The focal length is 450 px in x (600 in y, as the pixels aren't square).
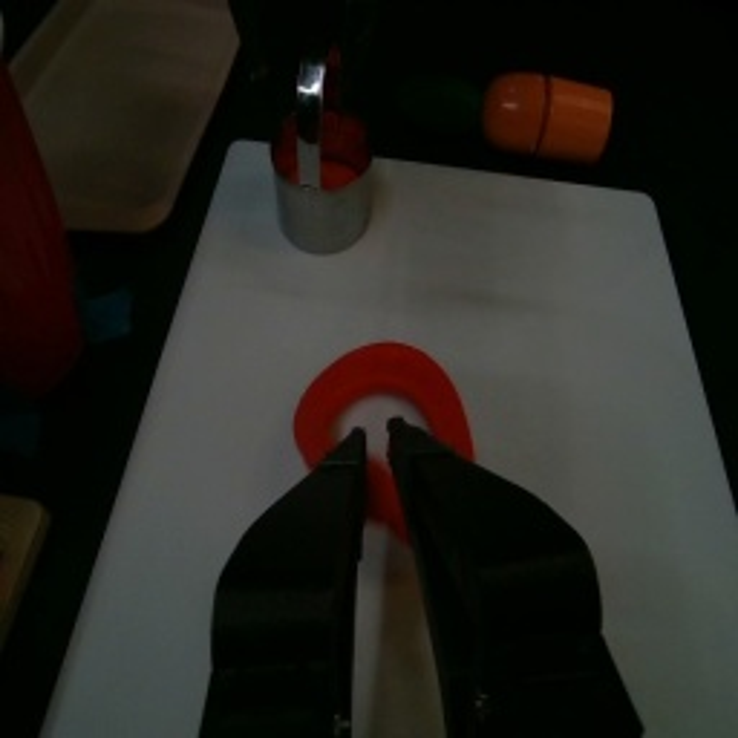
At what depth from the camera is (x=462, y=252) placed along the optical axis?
251 mm

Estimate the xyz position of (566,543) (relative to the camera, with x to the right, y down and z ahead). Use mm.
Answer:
(33, 22, 75)

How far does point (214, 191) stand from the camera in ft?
0.863

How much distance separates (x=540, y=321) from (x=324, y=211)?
0.119 metres

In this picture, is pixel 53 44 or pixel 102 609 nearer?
pixel 102 609

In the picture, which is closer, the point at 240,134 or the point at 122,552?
the point at 122,552

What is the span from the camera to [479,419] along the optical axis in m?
0.207

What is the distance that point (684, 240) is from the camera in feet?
0.854

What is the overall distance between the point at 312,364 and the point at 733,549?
0.626ft

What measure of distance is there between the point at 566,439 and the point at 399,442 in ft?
0.360

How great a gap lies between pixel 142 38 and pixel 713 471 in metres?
0.399

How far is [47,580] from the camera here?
6.71 inches

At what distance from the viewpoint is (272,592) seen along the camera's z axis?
0.233 ft

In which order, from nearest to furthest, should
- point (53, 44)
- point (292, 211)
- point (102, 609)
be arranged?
point (102, 609) → point (292, 211) → point (53, 44)

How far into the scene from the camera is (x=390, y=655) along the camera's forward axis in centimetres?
16.1

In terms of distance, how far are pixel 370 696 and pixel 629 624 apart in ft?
0.339

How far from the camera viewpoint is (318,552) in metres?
0.079

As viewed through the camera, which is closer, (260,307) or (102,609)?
(102,609)

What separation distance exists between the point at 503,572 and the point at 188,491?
155mm

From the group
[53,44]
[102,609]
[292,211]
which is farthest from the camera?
[53,44]

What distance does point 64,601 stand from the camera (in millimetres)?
168

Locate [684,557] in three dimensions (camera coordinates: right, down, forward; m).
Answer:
(0.130, 0.058, 0.183)

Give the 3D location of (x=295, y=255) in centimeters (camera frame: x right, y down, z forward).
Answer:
(-4.0, -4.7, 24.7)
